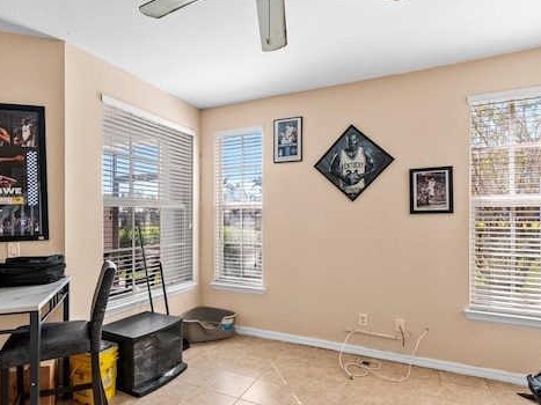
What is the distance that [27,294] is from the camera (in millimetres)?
1732

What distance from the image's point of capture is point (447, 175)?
301cm

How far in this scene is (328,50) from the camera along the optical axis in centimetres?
268

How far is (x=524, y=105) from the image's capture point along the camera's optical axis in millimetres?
2847

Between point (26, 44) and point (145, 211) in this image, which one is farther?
point (145, 211)

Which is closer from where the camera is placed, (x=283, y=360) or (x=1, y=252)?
(x=1, y=252)

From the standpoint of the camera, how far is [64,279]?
2.12m

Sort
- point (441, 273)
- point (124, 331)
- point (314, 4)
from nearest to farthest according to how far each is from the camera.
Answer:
point (314, 4), point (124, 331), point (441, 273)

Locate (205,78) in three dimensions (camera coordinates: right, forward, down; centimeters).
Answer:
(-62, 309, -117)

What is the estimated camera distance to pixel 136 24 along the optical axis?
2174mm

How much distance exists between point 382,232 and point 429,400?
1330 mm

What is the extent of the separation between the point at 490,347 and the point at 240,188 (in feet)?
8.67

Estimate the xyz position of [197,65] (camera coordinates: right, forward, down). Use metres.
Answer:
(-0.64, 2.82, -1.18)

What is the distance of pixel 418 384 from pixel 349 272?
1013mm

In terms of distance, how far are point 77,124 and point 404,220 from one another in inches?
114

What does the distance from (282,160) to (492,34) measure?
1.93 metres

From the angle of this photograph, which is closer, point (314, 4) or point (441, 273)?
point (314, 4)

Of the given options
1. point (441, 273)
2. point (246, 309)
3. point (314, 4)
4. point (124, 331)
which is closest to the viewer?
point (314, 4)

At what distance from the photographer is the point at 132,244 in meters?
3.04

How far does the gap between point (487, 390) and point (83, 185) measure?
3.43 metres

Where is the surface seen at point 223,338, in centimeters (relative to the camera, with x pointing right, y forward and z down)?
(-52, 356, 145)

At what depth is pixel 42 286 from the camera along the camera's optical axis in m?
1.94

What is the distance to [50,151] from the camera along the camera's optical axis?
2.34 metres
